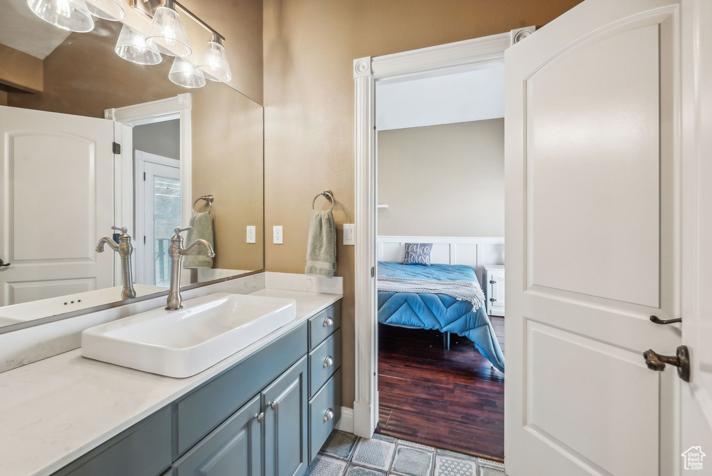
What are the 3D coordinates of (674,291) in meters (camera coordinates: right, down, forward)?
(0.97, 0.16, 0.94)

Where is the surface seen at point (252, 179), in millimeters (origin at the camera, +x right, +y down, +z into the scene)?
(-630, -356, 1870)

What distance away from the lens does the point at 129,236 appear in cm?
119

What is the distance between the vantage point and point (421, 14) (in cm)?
163

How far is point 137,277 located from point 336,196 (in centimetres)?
103

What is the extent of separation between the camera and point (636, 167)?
40.0 inches

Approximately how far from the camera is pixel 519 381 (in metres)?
1.40

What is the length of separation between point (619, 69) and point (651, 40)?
0.10 metres

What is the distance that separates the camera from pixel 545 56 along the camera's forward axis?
49.6 inches

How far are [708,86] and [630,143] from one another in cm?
57

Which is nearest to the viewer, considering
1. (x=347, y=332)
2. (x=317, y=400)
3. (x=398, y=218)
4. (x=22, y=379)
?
(x=22, y=379)

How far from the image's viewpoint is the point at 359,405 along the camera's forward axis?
5.79ft

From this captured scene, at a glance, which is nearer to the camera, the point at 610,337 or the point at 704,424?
the point at 704,424

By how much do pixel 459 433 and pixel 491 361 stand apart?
87 cm

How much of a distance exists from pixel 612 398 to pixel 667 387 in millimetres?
176

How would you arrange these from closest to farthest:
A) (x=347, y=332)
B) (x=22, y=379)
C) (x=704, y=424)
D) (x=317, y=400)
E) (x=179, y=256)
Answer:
(x=704, y=424)
(x=22, y=379)
(x=179, y=256)
(x=317, y=400)
(x=347, y=332)

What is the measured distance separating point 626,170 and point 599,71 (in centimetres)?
37

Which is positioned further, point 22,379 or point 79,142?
point 79,142

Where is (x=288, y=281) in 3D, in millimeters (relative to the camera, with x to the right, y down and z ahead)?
(-417, 270, 1919)

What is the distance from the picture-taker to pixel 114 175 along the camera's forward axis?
1146mm

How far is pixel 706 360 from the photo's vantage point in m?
0.58

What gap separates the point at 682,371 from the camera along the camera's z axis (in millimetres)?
688
